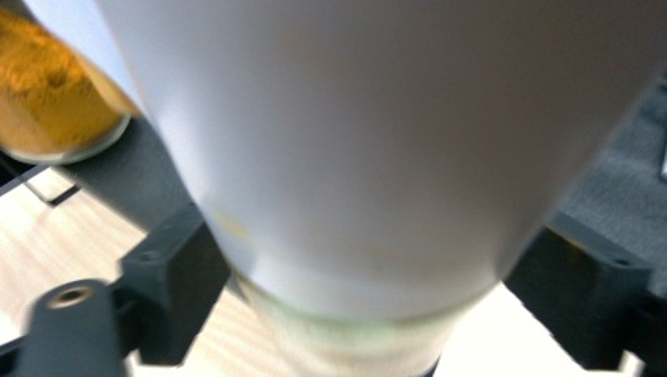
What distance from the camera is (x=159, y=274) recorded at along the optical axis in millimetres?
66

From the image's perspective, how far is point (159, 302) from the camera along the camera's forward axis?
67 millimetres

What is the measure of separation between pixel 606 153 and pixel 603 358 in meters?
1.591

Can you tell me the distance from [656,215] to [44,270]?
1575 mm

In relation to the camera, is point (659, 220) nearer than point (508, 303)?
No

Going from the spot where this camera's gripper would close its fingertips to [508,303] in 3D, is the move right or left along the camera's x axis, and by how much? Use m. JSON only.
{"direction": "right", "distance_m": 0.178}

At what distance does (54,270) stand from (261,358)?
25.9 cm

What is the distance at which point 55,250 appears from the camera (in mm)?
395

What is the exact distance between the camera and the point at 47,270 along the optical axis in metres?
0.379

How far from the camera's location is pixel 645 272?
67mm

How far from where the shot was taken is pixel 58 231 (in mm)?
412

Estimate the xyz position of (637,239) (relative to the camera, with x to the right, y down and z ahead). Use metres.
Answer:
(0.960, 0.162, 1.069)

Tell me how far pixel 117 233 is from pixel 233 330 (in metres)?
0.195

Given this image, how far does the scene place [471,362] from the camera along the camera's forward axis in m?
0.326

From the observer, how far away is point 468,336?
1.115 ft

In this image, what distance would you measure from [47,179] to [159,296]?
53.6cm

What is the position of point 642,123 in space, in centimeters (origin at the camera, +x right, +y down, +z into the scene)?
(128.5, -27.0, 141.0)

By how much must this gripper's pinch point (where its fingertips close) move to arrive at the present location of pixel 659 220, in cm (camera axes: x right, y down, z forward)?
(105.8, 10.0, 99.7)

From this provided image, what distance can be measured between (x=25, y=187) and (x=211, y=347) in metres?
0.357

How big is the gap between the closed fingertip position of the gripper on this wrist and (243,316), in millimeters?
289

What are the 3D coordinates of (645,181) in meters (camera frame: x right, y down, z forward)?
(1.114, -0.024, 1.209)

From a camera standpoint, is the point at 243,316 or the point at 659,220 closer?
the point at 243,316

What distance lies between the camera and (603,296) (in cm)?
6.8
